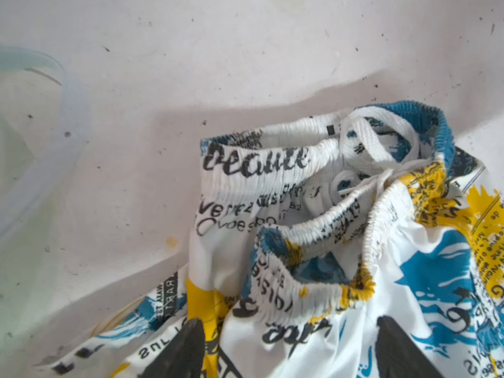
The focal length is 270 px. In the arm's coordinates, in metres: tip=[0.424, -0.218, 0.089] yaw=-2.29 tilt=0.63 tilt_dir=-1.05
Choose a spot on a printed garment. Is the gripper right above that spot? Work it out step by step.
Printed garment: at (337, 236)
Spot straight below the gripper: (279, 318)
Error right in the picture ≈ 0.032 m
Error up in the picture ≈ 0.030 m
Picture right, in the arm's axes = (cos(yaw), sin(yaw)) = (cos(-2.29), sin(-2.29)) = (-0.659, -0.752)
Picture up, in the arm's axes = (-sin(yaw), cos(yaw)) = (0.752, -0.659)
Move = error right × picture right + error up × picture up = 0.032 × (-0.659, -0.752) + 0.030 × (0.752, -0.659) = (0.001, -0.044) m
New position = tip + move = (0.424, -0.218) + (0.001, -0.044) = (0.425, -0.262) m
Length of the move = √(0.001² + (-0.044)²) = 0.044 m
Lined up (within 0.02 m)? 0.044 ≥ 0.02, so no
